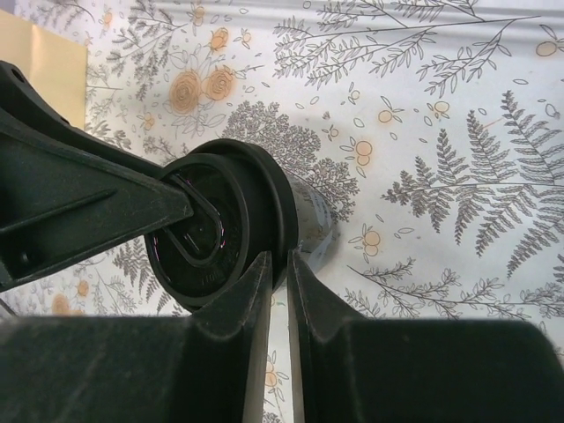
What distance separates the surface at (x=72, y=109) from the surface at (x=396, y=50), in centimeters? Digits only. 35
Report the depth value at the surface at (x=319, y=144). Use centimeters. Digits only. 25
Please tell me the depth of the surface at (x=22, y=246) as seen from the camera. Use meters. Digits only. 0.15
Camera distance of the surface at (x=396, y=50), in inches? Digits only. 9
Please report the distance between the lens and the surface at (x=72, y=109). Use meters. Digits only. 0.38
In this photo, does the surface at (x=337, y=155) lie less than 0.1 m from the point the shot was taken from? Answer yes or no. No.
